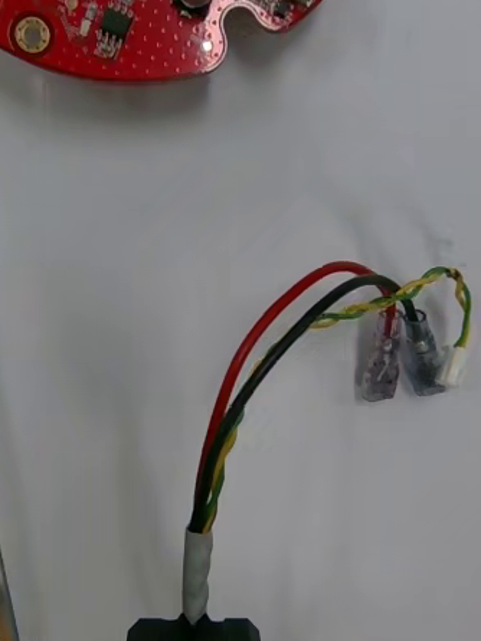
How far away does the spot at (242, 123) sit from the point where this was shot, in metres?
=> 0.121 metres or so.
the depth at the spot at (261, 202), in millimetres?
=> 125 millimetres or so.
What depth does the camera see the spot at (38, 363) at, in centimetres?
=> Around 13.0 centimetres.
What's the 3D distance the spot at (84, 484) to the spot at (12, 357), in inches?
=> roughly 1.4 inches
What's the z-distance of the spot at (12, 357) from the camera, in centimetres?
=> The depth is 12.9 centimetres.
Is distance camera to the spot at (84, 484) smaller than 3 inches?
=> no
